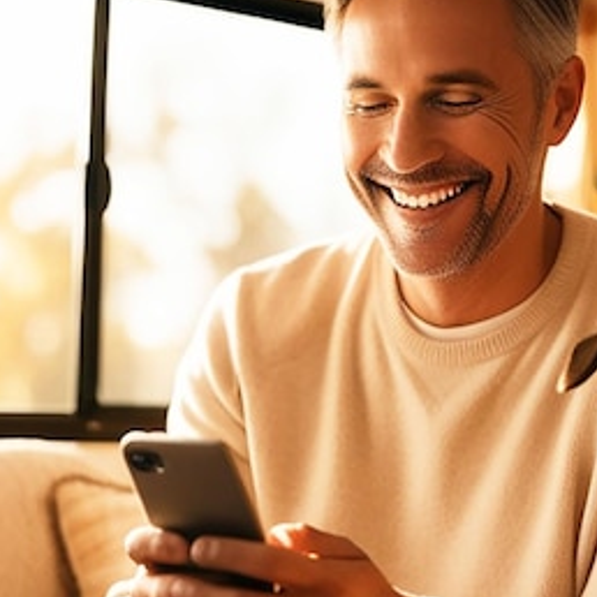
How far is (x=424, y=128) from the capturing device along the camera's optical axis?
209cm

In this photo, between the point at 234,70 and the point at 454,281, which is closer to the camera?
the point at 454,281

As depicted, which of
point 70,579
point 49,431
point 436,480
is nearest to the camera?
point 436,480

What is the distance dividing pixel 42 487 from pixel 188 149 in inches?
56.5

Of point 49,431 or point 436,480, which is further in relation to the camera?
point 49,431

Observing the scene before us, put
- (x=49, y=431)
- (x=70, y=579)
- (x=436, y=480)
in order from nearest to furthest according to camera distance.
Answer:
(x=436, y=480), (x=70, y=579), (x=49, y=431)

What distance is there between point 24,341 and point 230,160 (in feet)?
2.09

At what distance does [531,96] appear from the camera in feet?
7.03

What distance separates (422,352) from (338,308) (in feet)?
0.45

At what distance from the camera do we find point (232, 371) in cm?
217

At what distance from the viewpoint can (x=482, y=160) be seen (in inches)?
82.0

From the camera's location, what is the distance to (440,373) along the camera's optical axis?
6.80 ft

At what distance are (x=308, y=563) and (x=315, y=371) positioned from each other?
23.6 inches

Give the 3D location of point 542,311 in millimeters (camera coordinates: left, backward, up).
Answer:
(-260, -2055, -13)

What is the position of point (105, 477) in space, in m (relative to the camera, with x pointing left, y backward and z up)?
(0.26, -2.68, -0.25)

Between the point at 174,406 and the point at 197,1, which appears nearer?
the point at 174,406

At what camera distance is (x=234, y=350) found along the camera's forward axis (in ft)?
7.10

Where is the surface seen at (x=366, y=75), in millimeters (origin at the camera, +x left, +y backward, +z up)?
(-75, -2131, 245)

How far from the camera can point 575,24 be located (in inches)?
86.6

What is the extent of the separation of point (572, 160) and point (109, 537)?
203cm

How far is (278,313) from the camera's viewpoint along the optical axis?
2.19 meters

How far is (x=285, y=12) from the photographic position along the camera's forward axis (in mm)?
4102

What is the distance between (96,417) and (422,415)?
173 cm
